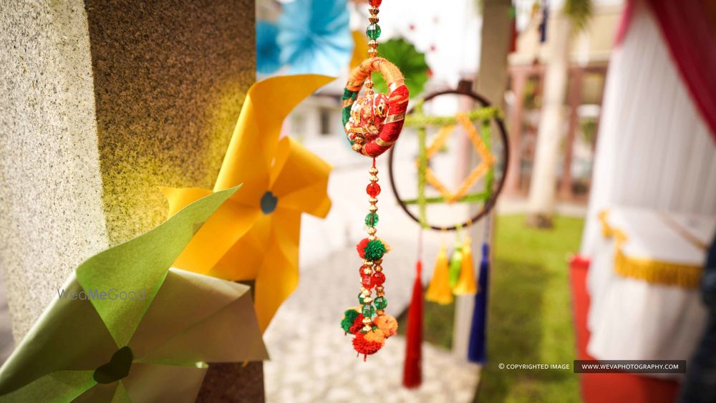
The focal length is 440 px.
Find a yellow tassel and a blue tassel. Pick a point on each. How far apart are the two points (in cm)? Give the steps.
Yellow tassel: at (440, 280), depth ≈ 61.5 cm
Blue tassel: at (480, 312), depth ≈ 69.3 cm
Gap across the image ≈ 10.1 cm
Depth gap = 69.3 - 61.5 = 7.8 cm
Total distance = sqrt(gap across the image^2 + depth gap^2) = sqrt(10.1^2 + 7.8^2) = 12.8 cm
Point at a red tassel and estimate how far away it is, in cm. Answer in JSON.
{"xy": [414, 335], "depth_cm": 62.9}
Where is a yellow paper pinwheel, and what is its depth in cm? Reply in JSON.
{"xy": [260, 197], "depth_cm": 35.5}
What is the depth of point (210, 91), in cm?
35.5
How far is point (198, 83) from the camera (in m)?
0.346
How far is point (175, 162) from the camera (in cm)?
33.8
